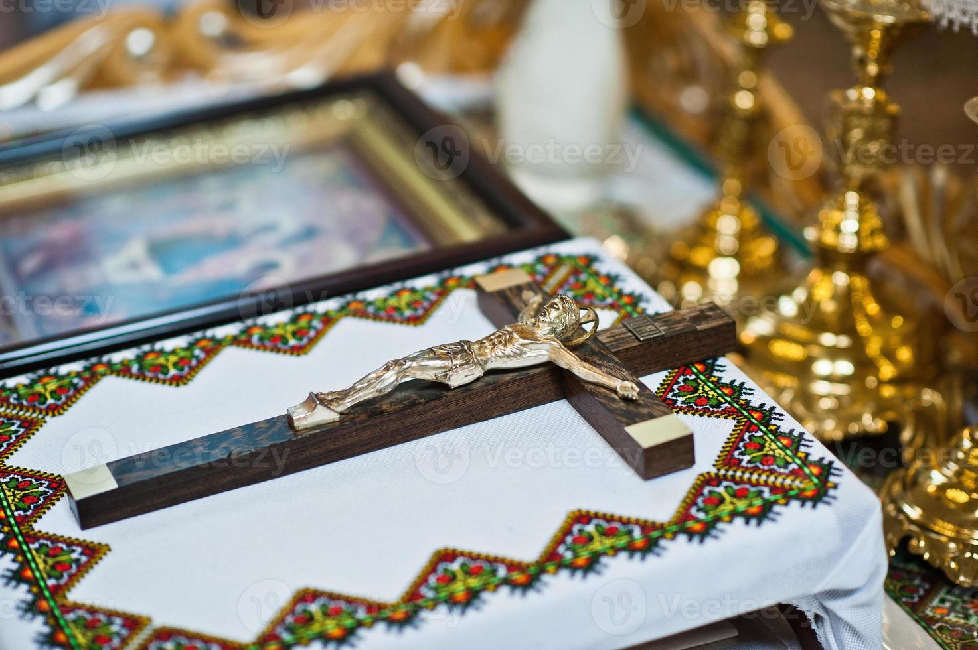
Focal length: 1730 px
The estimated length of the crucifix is 27.5 centimeters.
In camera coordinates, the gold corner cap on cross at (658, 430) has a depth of 67.2 centimeters.
